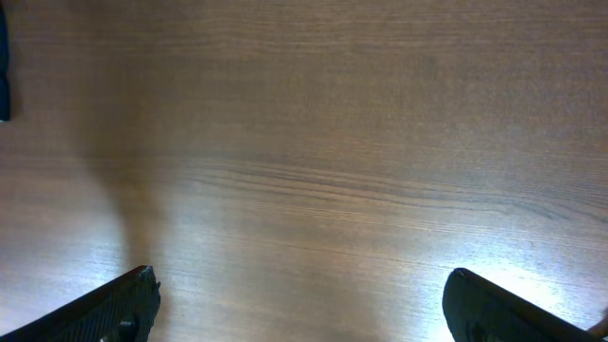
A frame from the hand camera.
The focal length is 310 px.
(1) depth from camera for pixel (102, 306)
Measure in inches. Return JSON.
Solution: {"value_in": 2.7}
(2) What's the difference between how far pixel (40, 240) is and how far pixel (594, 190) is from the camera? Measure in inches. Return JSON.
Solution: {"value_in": 6.7}
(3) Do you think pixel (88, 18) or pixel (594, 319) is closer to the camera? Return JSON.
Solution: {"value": "pixel (594, 319)"}
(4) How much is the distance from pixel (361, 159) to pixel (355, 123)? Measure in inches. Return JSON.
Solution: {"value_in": 1.7}
